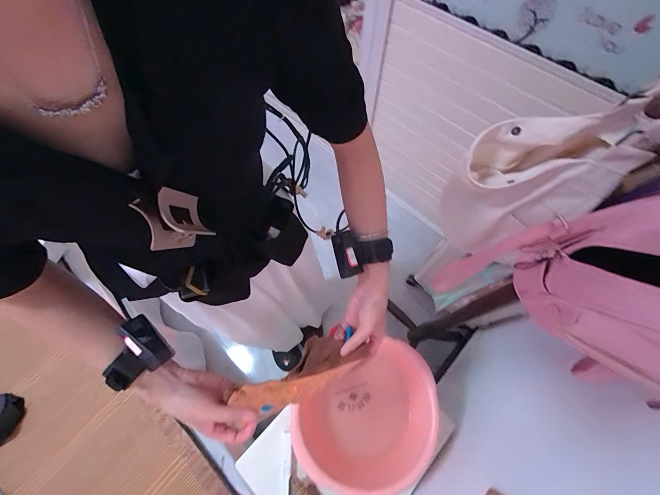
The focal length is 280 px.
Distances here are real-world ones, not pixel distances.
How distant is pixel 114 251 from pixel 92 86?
0.245 meters

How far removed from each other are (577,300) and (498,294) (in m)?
0.663

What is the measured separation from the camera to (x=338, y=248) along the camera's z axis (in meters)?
0.419

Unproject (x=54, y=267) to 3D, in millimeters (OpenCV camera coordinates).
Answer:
(-344, 26, 348)

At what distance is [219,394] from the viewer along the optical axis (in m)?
0.388

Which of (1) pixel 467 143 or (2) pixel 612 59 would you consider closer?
(2) pixel 612 59

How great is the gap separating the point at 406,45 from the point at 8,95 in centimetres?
103.2

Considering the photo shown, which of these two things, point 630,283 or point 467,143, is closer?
point 630,283

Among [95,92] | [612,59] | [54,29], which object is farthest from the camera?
[612,59]

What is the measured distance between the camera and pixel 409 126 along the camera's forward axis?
110.5 centimetres

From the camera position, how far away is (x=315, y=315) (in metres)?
1.137

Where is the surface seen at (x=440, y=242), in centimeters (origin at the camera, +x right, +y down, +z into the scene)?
(51.3, -2.3, 128.8)

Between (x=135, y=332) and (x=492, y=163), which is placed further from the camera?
(x=492, y=163)

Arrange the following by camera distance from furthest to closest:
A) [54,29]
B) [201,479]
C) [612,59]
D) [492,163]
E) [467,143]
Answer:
[467,143] → [201,479] → [612,59] → [492,163] → [54,29]

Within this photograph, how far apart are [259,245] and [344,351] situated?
222 mm

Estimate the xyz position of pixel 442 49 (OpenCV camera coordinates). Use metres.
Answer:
(0.335, -0.590, 0.828)

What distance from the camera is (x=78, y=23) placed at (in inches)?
5.98

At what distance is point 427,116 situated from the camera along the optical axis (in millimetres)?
1010

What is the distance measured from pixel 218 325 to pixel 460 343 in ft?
2.930

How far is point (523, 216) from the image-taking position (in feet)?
1.540

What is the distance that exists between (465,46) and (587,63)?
0.294 meters

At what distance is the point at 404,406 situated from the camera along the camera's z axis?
29.28 inches

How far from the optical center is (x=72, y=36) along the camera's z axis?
0.154 metres
